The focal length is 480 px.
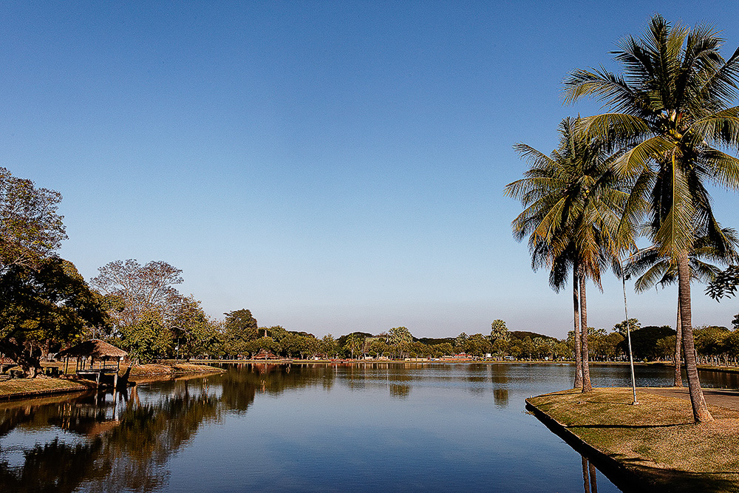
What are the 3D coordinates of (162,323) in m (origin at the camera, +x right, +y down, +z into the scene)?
(-29.54, 10.99, 68.88)

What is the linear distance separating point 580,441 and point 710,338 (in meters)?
74.8

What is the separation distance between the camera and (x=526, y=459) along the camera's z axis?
60.2ft

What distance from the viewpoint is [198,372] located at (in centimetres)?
7381

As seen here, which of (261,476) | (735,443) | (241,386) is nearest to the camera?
(735,443)

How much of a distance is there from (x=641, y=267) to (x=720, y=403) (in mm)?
17079

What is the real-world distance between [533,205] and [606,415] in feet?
45.3

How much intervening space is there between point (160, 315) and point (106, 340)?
10.2 metres

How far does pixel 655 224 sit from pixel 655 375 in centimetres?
5879

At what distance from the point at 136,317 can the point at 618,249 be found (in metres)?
68.0

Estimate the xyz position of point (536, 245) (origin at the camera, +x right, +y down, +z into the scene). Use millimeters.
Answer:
(11133, -49, 32031)

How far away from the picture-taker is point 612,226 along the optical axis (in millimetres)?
23812

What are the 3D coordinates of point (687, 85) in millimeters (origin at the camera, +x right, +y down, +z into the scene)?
(10818, -5478, 16375)

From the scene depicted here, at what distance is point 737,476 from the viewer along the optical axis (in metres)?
11.2

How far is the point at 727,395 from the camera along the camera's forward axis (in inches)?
1003

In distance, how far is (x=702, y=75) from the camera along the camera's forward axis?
16.3m

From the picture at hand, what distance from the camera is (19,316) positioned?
34.0 metres

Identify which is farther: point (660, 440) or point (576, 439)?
point (576, 439)

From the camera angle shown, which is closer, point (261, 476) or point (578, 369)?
point (261, 476)

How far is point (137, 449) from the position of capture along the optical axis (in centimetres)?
1961

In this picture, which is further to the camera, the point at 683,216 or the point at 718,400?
the point at 718,400

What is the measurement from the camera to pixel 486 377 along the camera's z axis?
6931cm

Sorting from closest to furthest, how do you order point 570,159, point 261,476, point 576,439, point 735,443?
point 735,443, point 261,476, point 576,439, point 570,159
